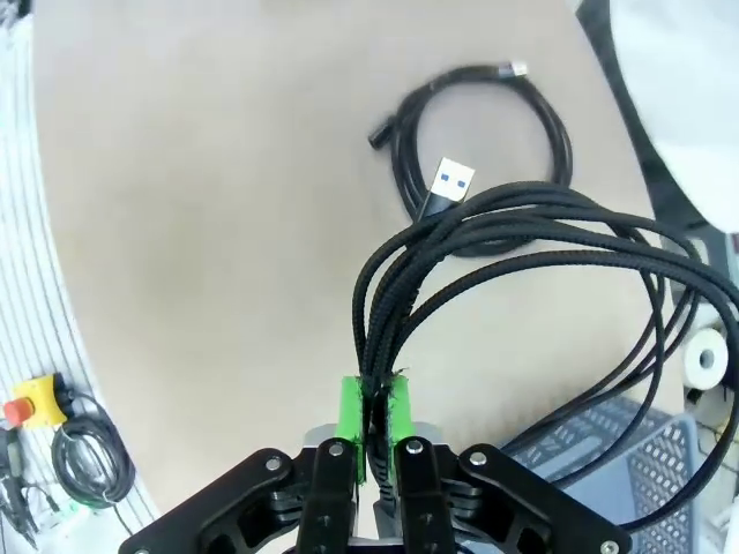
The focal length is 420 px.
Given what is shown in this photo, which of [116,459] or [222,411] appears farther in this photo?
[116,459]

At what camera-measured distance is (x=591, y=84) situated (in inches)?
13.45

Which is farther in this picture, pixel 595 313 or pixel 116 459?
pixel 116 459

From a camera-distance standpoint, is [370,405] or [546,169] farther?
[546,169]

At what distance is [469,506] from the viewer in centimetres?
9.4

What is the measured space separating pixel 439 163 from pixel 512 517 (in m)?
0.31

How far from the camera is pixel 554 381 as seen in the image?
0.36m

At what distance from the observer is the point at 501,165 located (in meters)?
0.35

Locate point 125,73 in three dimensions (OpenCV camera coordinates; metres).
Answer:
(-0.251, -0.217, 0.336)

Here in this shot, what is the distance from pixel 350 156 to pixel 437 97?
0.312 feet

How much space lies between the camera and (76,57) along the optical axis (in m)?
0.33

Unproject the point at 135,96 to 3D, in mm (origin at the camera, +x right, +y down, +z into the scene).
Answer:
(-233, -188, 339)

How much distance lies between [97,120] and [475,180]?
1.247 feet

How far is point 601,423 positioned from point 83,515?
28.37 inches

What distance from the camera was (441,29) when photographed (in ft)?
1.11

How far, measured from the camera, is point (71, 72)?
1.097 ft

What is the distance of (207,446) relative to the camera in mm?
362
